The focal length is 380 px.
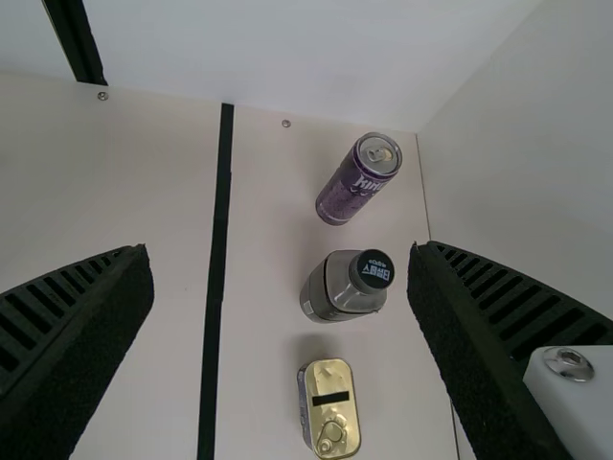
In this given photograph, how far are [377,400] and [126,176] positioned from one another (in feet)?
1.396

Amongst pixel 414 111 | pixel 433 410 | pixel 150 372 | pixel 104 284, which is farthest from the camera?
pixel 414 111

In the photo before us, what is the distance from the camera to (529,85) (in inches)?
16.44

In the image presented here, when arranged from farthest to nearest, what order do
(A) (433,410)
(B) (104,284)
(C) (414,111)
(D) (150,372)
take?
(C) (414,111)
(A) (433,410)
(D) (150,372)
(B) (104,284)

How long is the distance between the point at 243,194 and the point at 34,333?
454 millimetres

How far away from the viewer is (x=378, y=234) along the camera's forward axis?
551mm

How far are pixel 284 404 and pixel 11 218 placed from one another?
38.3cm

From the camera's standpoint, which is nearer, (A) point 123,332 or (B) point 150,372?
(A) point 123,332

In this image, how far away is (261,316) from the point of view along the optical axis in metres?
0.465

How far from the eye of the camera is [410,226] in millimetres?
571

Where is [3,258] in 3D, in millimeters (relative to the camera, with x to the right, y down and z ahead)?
(-337, 32, 412)

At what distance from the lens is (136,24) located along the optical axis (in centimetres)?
42.8

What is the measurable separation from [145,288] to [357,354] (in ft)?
1.379

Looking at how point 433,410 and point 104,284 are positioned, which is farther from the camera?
point 433,410

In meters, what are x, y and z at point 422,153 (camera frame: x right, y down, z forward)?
(0.189, -0.124, 0.615)

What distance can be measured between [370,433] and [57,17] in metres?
0.602

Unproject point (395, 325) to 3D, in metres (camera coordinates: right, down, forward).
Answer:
(0.119, 0.130, 0.509)

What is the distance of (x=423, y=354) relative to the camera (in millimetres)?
506

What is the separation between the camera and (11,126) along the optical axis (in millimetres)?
464

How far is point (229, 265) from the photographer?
0.477 m

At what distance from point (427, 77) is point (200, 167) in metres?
0.335

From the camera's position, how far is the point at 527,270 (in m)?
0.405

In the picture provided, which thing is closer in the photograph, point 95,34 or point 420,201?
point 95,34
